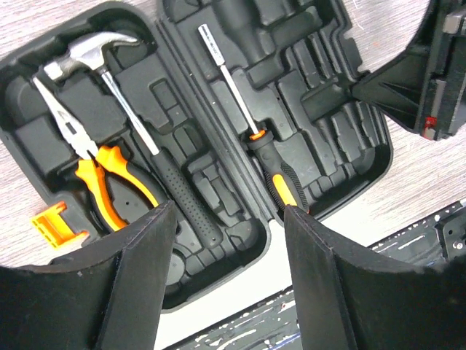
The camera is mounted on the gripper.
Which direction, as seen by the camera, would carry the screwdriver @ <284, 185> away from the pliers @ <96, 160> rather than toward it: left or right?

Right

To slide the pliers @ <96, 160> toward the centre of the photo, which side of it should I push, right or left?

Left

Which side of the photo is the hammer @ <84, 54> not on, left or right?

Right

